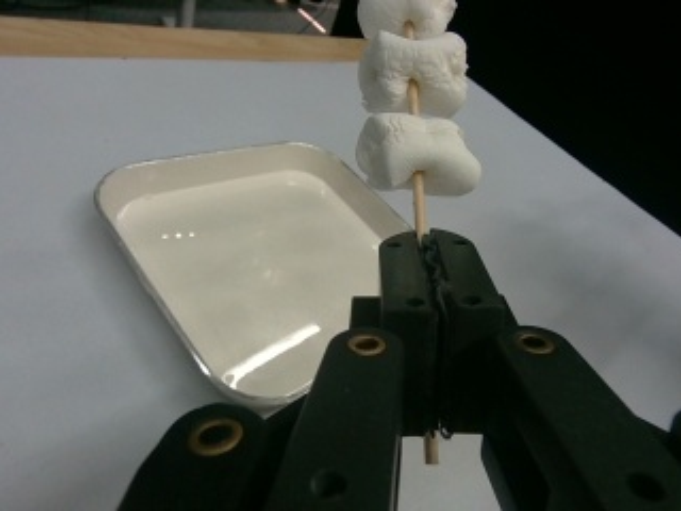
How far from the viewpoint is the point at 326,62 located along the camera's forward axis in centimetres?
46.7

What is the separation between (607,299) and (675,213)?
1.663 feet

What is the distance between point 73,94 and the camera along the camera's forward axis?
303 millimetres

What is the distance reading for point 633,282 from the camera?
1.180 feet

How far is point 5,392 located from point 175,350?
0.057 meters

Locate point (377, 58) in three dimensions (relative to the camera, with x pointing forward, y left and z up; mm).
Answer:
(117, -10, 50)

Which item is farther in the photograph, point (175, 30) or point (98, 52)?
point (175, 30)

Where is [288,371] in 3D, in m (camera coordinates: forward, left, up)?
(0.208, 0.023, -0.052)

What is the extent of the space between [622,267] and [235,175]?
1.052 feet

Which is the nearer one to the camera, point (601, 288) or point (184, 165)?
point (184, 165)

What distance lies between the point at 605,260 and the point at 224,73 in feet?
1.155

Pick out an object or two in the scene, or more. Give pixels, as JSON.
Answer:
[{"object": "skewer", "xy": [418, 209]}]

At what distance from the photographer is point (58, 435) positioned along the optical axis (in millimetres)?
167

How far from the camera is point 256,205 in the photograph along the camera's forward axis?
0.280 meters

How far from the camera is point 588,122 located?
77.9 cm

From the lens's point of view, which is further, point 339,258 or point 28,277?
point 339,258

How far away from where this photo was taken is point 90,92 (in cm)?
31.0

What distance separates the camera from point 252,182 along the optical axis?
0.960ft
